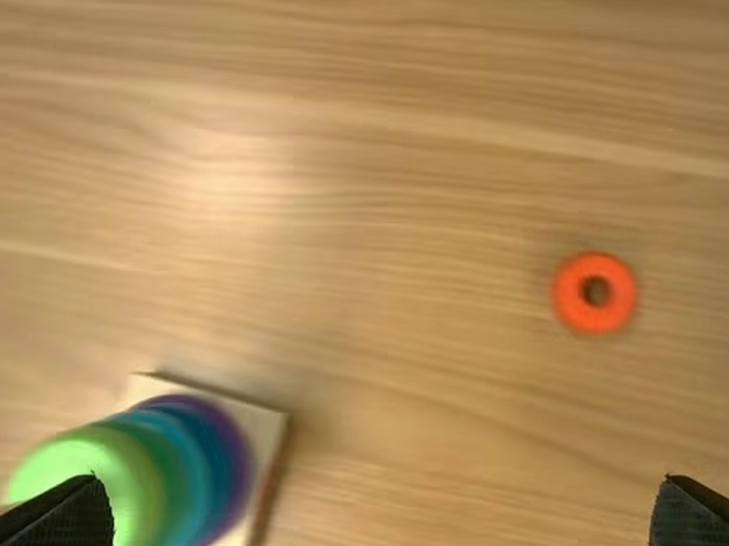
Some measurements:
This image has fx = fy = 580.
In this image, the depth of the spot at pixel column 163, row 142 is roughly 0.349 meters.
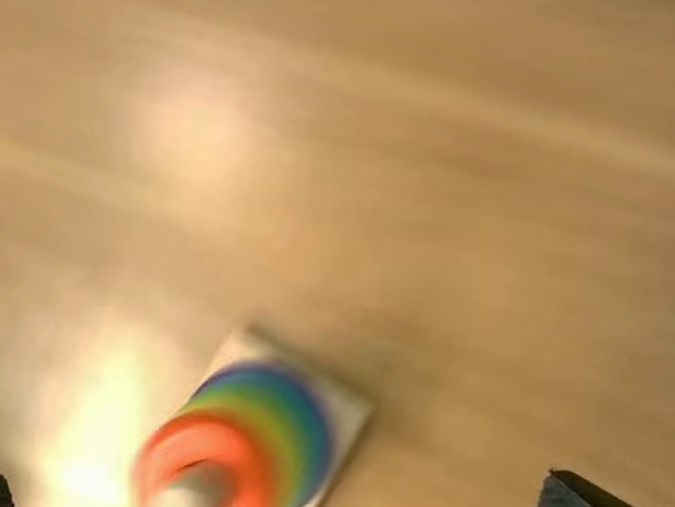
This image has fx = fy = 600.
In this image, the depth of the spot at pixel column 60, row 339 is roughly 0.332 meters.
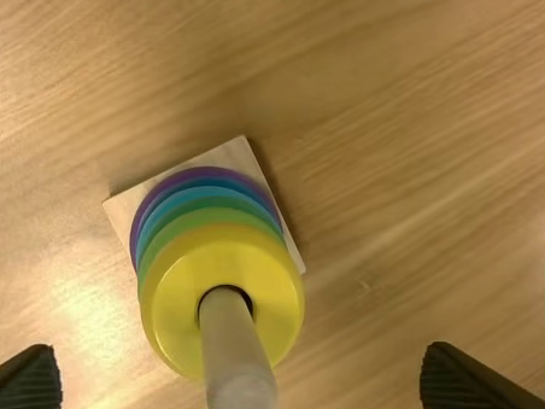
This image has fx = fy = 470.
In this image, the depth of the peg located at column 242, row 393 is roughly 0.090 meters.
